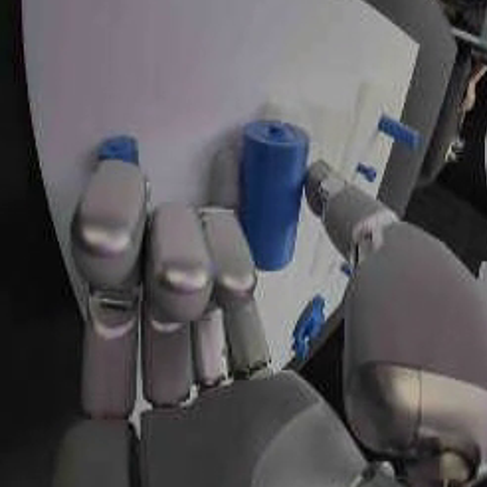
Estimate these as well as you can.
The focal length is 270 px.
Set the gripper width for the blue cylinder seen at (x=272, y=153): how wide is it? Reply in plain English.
31 mm wide.
